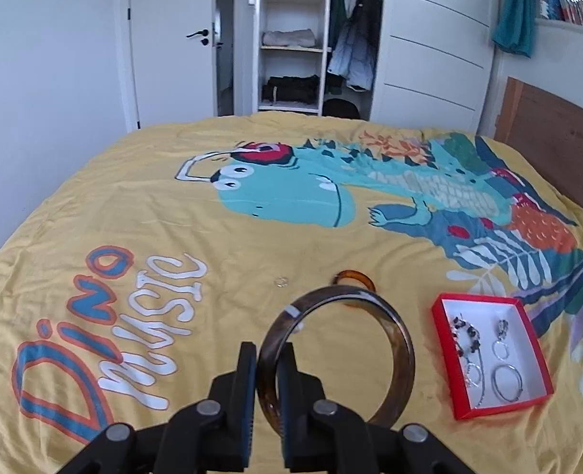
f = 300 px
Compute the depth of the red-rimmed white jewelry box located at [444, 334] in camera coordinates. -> 0.39 meters
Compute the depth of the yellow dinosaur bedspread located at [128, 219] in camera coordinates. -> 0.57 meters
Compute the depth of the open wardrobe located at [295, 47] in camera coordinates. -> 1.42 meters
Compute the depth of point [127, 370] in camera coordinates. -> 0.31 meters
